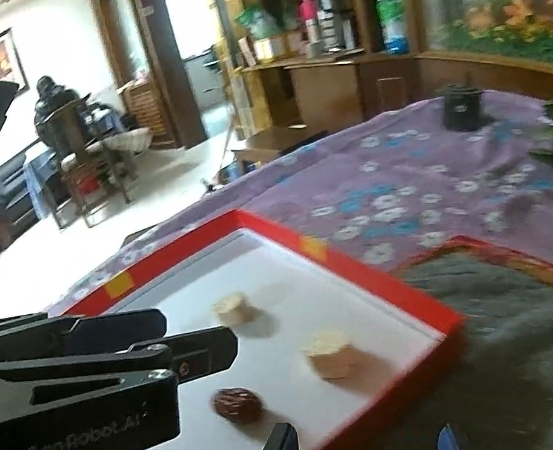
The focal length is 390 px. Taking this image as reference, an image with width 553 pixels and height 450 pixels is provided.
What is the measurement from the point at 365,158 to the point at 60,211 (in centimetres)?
370.9

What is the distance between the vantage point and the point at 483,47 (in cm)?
117.9

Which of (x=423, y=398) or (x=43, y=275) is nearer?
(x=423, y=398)

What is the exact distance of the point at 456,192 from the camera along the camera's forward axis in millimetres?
357

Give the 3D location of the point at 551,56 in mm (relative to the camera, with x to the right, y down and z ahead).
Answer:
(829, -637, 985)

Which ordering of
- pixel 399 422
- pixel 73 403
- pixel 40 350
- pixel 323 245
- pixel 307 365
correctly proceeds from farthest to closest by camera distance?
pixel 323 245, pixel 307 365, pixel 399 422, pixel 40 350, pixel 73 403

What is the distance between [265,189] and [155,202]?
2458mm

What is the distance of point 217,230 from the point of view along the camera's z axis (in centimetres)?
37.9

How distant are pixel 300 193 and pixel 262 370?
25.1 cm

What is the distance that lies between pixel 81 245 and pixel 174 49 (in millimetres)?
2001

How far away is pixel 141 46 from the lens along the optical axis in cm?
365.4

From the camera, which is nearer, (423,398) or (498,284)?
(423,398)

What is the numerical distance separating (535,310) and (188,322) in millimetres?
243

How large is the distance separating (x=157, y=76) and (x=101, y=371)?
3957 millimetres

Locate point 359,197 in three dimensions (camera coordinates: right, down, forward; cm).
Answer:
(8.3, -2.9, 39.4)

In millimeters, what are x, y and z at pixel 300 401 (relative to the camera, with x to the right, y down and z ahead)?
(11, 92, 191)

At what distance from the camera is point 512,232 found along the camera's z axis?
0.928ft

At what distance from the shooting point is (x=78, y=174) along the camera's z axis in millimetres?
2853

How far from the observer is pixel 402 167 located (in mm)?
433

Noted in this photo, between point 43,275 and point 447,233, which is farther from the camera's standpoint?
point 43,275

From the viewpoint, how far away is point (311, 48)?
5.609 ft

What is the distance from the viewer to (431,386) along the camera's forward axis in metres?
0.176

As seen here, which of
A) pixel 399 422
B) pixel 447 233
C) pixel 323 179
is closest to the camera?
pixel 399 422
